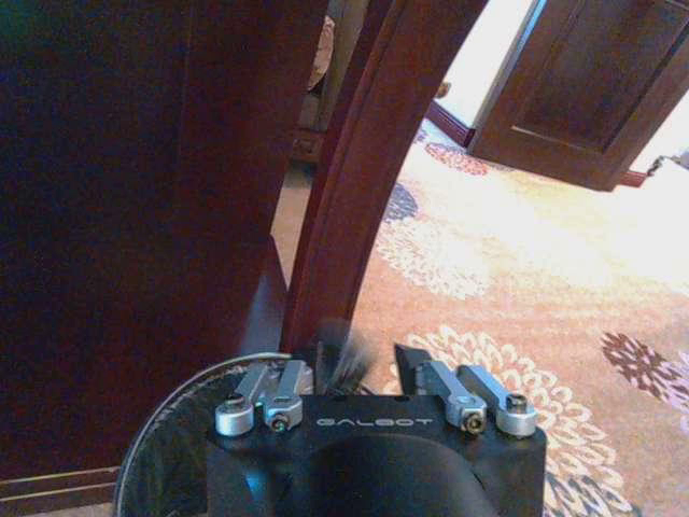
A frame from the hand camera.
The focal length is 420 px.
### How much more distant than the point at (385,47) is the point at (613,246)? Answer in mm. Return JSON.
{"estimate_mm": 1273}

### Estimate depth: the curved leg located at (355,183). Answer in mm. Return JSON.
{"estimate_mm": 374}

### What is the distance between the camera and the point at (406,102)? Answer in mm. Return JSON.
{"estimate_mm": 334}

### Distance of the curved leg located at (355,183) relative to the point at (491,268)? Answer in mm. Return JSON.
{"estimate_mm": 874}

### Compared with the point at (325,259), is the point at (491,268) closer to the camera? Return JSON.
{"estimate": false}

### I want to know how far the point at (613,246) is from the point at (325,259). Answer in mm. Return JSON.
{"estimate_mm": 1560}

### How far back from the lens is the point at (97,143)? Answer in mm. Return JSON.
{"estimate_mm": 606}

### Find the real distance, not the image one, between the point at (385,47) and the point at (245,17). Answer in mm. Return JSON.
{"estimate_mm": 365}

